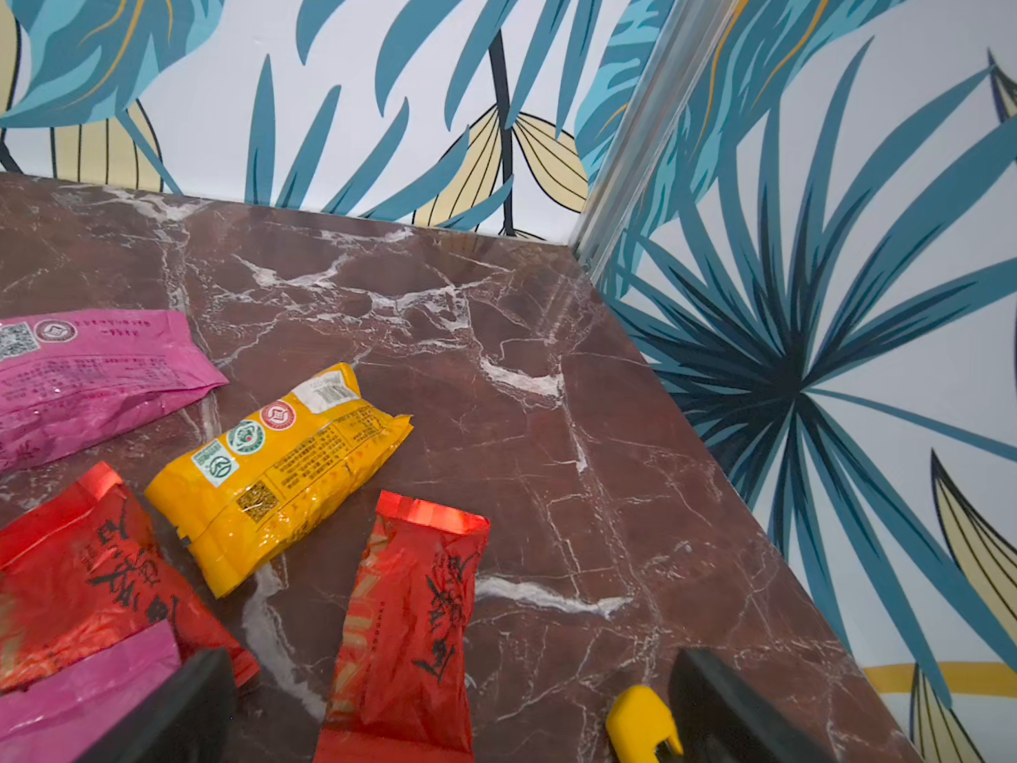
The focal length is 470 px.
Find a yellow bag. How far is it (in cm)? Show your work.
Location: (243, 495)
Opposite edges: (246, 418), (322, 519)
Size in the image = sqrt((322 - 246)^2 + (519 - 418)^2) = 126 px
Actual size: about 5.3 cm
Depth = focal length * actual size / size in the image = 470 * 5.3 / 126 = 19.8 cm
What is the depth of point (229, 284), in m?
0.322
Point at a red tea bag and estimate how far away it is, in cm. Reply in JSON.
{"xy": [395, 730], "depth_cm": 16.4}
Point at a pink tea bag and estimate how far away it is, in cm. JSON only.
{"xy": [23, 389], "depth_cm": 19.3}
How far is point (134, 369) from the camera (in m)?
0.231
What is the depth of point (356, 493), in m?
0.245
